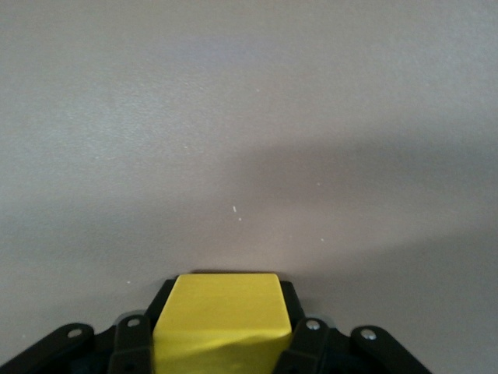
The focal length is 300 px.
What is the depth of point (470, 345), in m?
0.15
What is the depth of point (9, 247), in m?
0.16
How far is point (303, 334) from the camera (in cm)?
10.8
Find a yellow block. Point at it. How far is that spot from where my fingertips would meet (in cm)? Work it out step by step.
Where the fingertips would meet: at (231, 298), depth: about 16.4 cm
Yellow block: at (223, 323), depth: about 11.1 cm
Forward = object depth - fingertip depth = 11.1 - 16.4 = -5.3 cm
Right of the fingertips: about 0.1 cm
Down from the fingertips: about -0.9 cm
Total distance = sqrt(forward^2 + right^2 + down^2) = sqrt((-5.3)^2 + 0.1^2 + (-0.9)^2) = 5.4 cm
